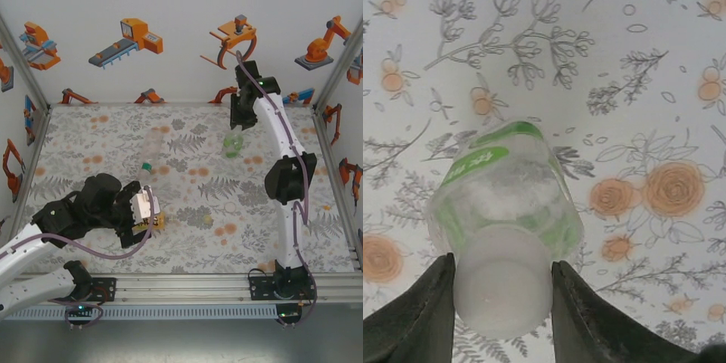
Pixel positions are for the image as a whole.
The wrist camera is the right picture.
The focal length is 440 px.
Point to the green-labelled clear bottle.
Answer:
(508,194)

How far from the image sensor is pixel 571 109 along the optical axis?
28.1cm

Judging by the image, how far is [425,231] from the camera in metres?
0.306

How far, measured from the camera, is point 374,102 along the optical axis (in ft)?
0.907

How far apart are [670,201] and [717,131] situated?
0.053 metres

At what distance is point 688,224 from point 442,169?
0.562ft

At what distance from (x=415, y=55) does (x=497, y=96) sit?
5.6cm

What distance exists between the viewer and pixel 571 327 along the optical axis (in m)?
0.099

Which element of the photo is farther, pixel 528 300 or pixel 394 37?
pixel 394 37

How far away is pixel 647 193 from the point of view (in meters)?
0.299

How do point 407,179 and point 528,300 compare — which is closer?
point 528,300

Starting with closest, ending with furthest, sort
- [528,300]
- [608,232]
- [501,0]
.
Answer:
[528,300], [501,0], [608,232]

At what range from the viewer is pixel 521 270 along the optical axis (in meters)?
0.133

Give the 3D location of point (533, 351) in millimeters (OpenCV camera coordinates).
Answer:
(-9, 135, 341)

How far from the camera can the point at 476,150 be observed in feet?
0.654

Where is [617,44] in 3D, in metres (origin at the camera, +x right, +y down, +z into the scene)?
(0.042, -0.081, 0.269)

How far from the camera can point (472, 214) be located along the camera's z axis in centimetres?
16.7

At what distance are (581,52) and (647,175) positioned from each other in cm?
9.0
